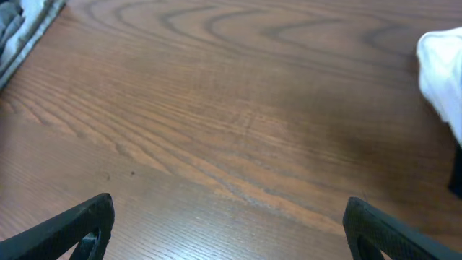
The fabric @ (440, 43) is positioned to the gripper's right.
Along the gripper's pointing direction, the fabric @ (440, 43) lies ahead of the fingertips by 20.9 centimeters.
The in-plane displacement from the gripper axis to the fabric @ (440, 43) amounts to 23.8 centimeters right and 5.0 centimeters up.
